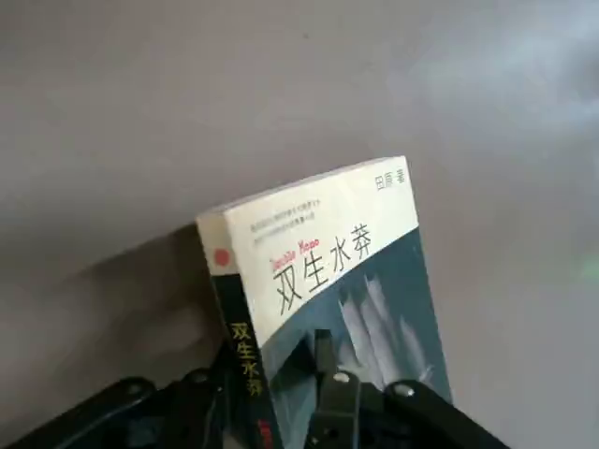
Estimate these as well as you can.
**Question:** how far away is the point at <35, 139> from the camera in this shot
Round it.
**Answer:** 13 centimeters

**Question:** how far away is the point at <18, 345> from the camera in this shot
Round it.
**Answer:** 12 centimeters

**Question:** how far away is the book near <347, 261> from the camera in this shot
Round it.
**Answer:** 16 centimeters

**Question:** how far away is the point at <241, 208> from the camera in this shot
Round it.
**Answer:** 11 centimeters

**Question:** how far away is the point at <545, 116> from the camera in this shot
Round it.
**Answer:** 46 centimeters

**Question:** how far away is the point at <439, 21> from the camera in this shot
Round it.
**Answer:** 31 centimeters

